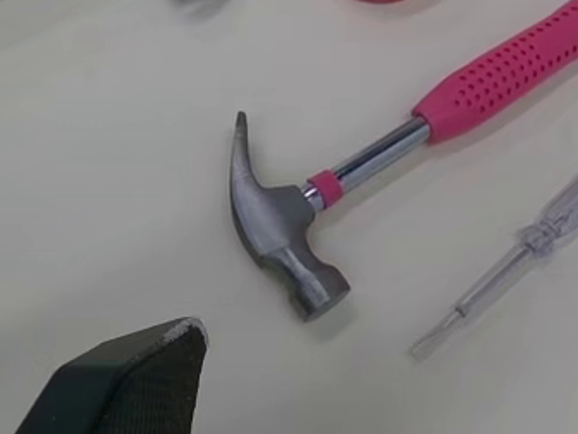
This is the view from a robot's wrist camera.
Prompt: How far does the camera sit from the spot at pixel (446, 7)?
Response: Around 26.9 centimeters

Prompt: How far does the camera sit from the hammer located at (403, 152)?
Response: Around 24.3 centimeters

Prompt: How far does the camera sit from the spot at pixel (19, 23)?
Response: Around 25.6 centimeters

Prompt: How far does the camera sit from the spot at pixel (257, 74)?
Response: Around 25.5 centimeters

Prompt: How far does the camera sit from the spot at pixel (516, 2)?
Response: Around 27.3 centimeters

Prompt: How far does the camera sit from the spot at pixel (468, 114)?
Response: Around 24.7 centimeters

